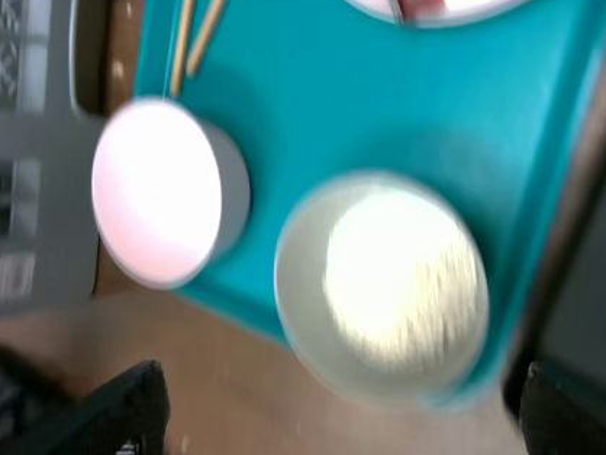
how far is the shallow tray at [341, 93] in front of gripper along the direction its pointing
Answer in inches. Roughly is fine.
9 inches from the fingertips.
